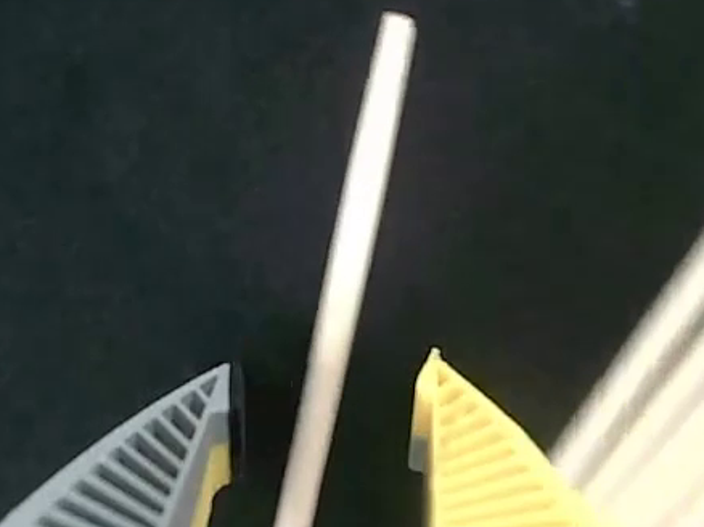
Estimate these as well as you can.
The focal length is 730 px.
<question>Which is farther out, the surface at (701,400) or the surface at (114,463)?</question>
<answer>surface at (701,400)</answer>
<question>Less than 22 cm between the lens and the surface at (474,209)? Write 1 for yes and 0 for no.</question>
<answer>1</answer>
<question>Guess how far the surface at (16,193) is from the lens. I need it in cm. Roughly is fine. Digits only.</question>
<answer>11</answer>
<question>From where this photo was taken, how far away is the surface at (687,65)? I need it in cm. Roughly is fine. Digits only.</question>
<answer>12</answer>
